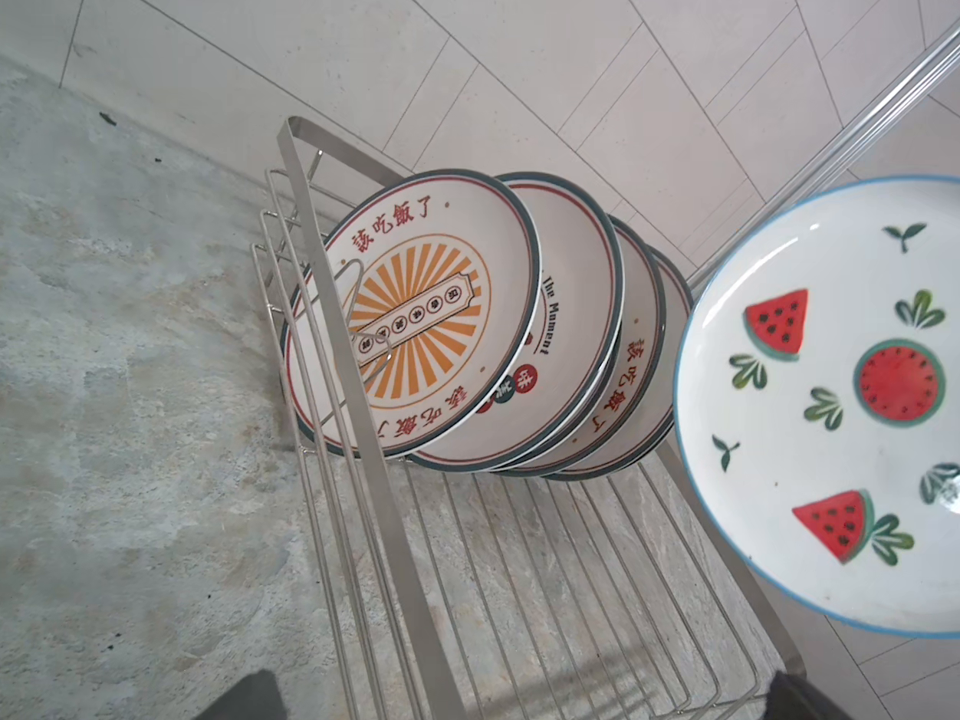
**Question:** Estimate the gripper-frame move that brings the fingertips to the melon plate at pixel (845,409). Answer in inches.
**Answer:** right 6.7 inches, down 1.3 inches and forward 6.8 inches

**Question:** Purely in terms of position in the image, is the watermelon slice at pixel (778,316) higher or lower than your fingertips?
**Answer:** higher

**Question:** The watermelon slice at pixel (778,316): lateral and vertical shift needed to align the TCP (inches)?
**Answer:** right 5.6 inches and up 0.2 inches

